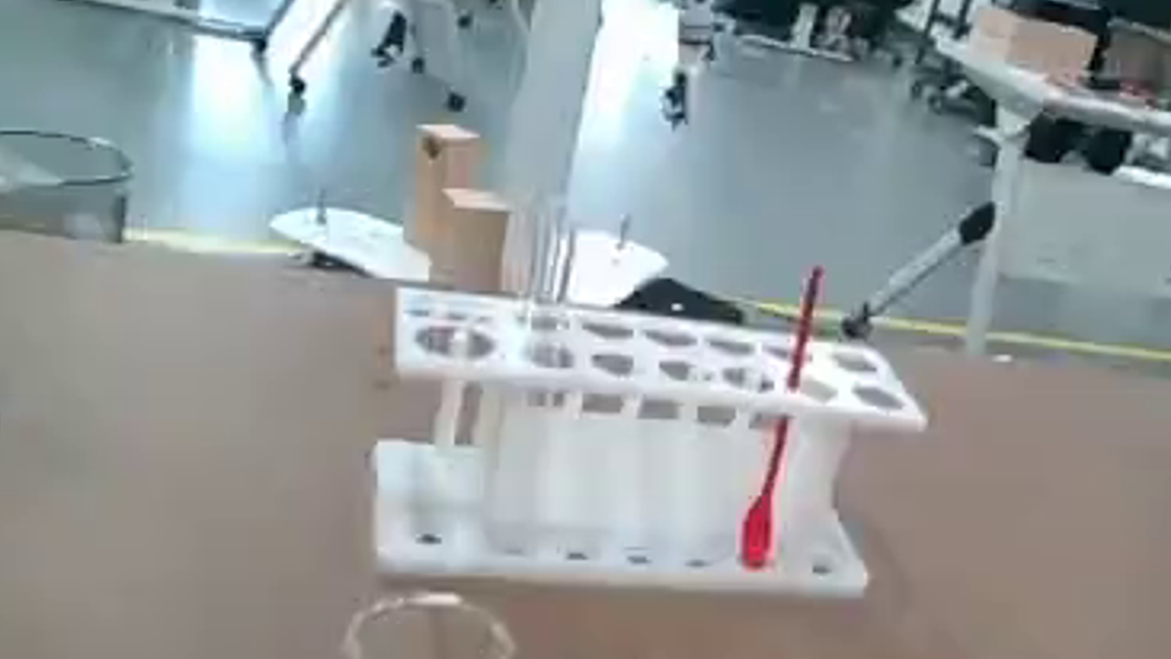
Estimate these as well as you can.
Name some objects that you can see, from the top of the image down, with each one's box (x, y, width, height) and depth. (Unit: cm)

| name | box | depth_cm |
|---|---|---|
| cardboard box | [969, 6, 128, 71] | 257.3 |
| wooden block | [406, 125, 77, 128] | 237.6 |
| wooden block | [429, 186, 83, 108] | 211.8 |
| white test tube rack | [374, 288, 554, 307] | 50.9 |

